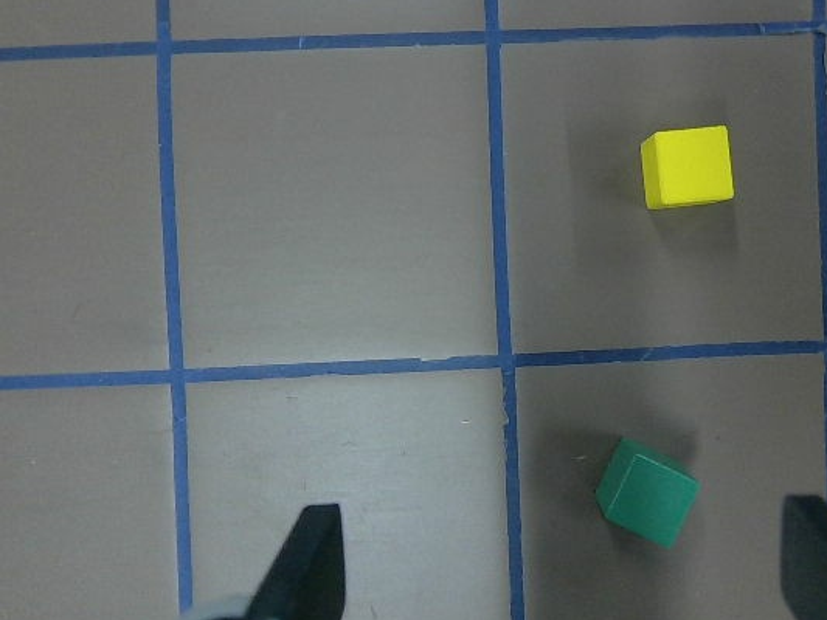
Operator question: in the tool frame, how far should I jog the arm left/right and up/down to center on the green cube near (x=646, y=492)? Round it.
8 centimeters right; 13 centimeters down
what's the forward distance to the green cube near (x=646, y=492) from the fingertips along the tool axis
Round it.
31 centimeters
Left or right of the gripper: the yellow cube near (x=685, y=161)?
Right
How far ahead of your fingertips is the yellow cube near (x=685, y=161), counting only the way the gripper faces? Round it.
33 centimeters
